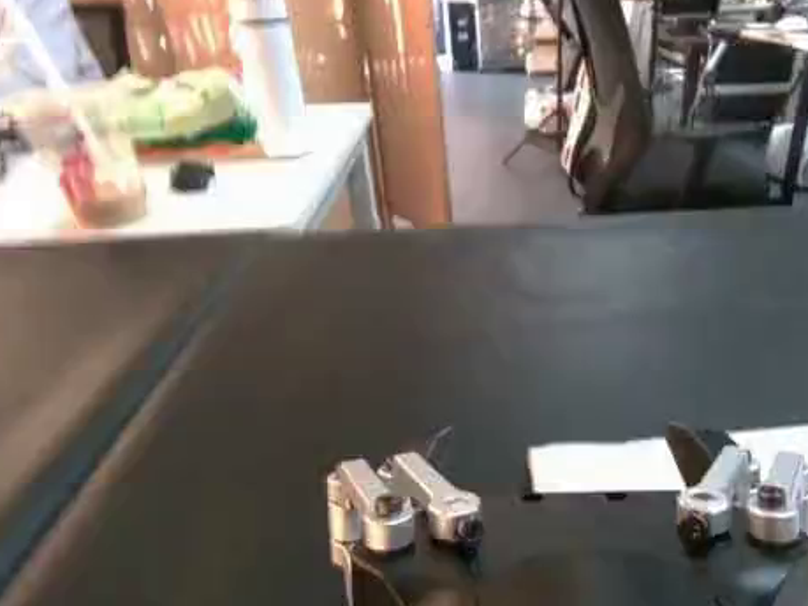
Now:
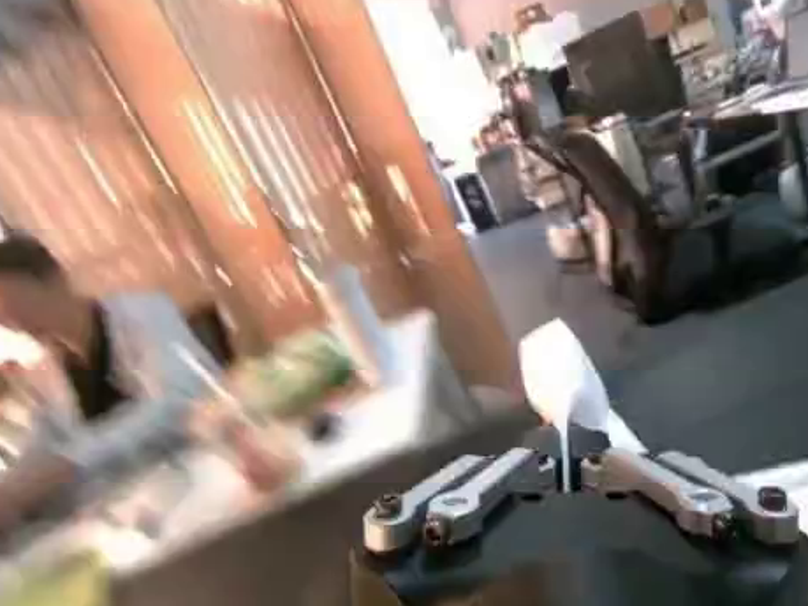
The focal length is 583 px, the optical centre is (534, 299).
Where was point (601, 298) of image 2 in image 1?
[554, 177]
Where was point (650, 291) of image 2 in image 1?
[607, 184]
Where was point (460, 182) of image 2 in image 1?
[454, 8]
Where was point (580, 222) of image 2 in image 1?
[562, 97]
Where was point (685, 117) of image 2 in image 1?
[710, 24]
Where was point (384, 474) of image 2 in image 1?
[239, 246]
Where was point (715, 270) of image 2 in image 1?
[679, 187]
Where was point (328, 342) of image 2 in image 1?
[231, 87]
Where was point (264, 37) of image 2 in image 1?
out of view
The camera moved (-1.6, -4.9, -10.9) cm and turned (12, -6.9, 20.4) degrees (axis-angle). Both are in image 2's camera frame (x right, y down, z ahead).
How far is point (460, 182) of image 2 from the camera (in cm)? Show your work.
In image 1: (454, 8)
Lens distortion: small
With the camera's turn undone = (454, 8) rotated by (-12, 6.9, -20.4) degrees = (459, 178)
Shift in y = 178 - 182 = -4 px, too small to triangulate
Estimated depth: about 618.0 cm
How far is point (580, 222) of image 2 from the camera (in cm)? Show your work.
In image 1: (562, 97)
Lens distortion: small
With the camera's turn undone = (562, 97) rotated by (-12, 6.9, -20.4) degrees = (580, 214)
Shift in y = 214 - 222 = -8 px, too small to triangulate
Estimated depth: about 386.8 cm
